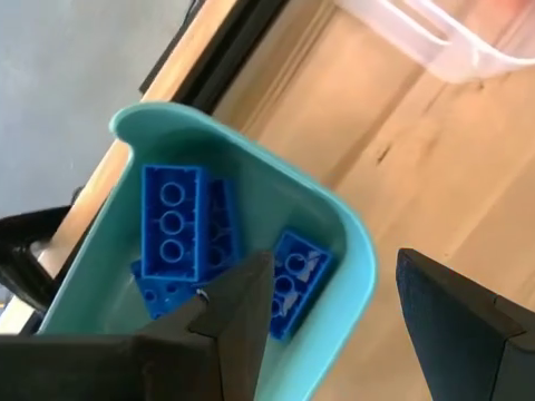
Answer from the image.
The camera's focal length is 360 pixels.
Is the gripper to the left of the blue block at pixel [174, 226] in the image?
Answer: No.
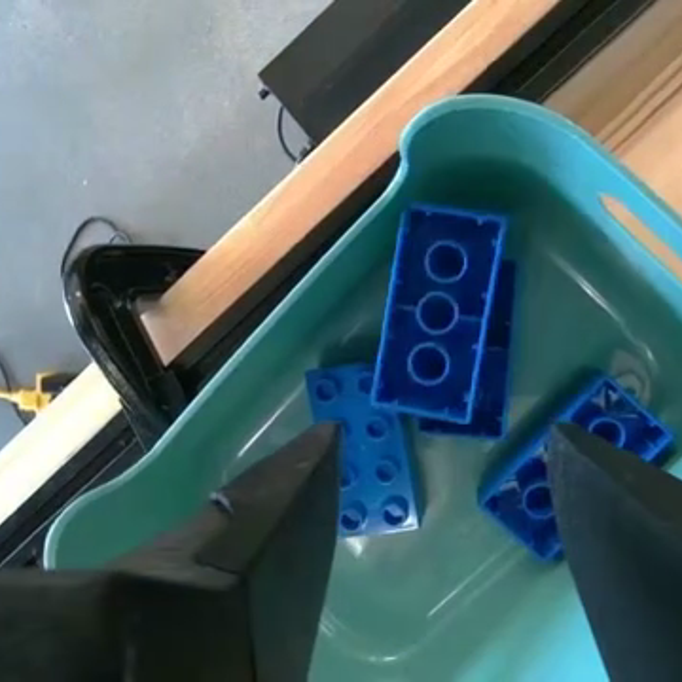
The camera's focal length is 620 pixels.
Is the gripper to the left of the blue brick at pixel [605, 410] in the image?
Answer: Yes.
